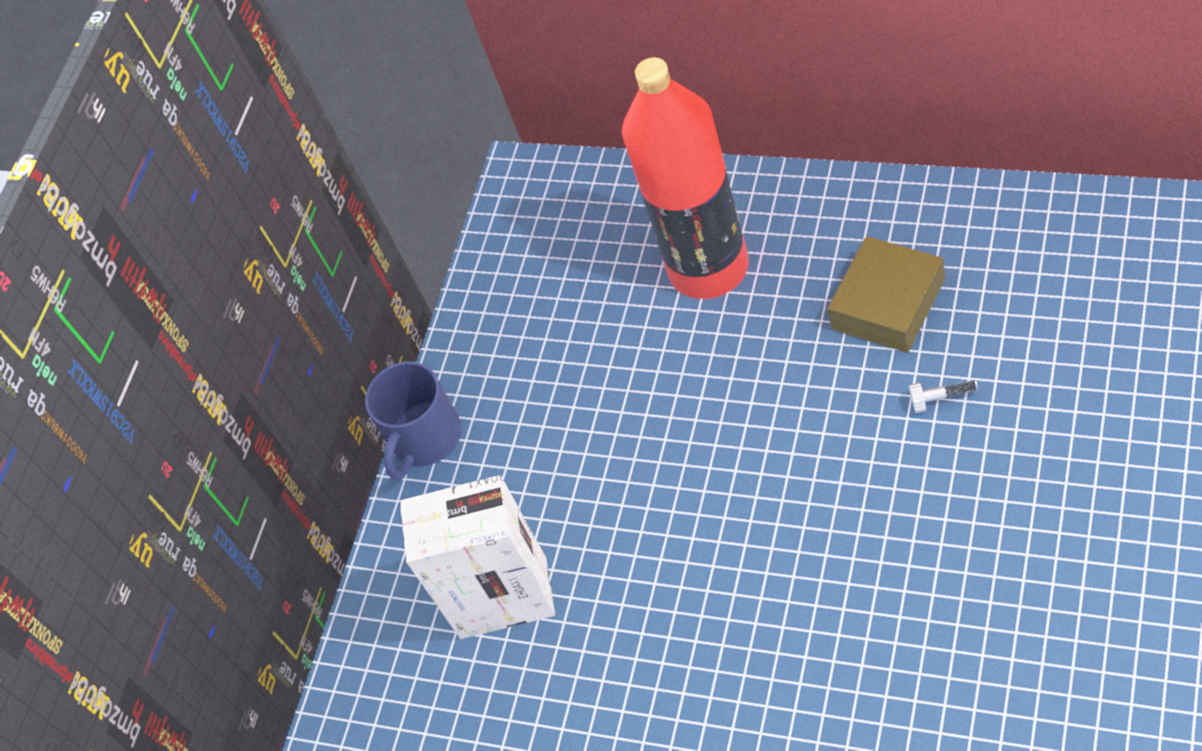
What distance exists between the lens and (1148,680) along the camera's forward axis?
5.078 feet

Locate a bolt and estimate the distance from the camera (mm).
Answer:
(937, 392), 1724 mm

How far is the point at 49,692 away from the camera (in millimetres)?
1689

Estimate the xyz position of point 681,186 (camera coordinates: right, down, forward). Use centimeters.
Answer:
(7.7, -18.3, 170.9)

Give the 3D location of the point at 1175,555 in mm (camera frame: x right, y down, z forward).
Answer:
(520, 163, 1603)

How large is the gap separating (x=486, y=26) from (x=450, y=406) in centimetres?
46.4

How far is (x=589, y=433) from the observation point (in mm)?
1811

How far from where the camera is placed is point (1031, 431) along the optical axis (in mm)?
1701

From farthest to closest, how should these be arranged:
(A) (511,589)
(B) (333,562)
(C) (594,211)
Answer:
(B) (333,562) > (C) (594,211) > (A) (511,589)

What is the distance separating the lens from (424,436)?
1791 mm

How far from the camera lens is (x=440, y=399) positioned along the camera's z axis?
178.6 cm

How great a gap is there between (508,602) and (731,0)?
2.219ft

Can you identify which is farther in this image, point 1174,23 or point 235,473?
point 235,473

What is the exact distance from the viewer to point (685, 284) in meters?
1.856

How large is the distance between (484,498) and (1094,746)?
574 millimetres

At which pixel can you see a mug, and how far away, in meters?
(406,404), 1.863 meters

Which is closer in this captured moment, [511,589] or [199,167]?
[511,589]

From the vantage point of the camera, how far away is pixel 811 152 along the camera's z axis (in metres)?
2.050

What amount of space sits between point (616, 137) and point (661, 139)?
0.457m
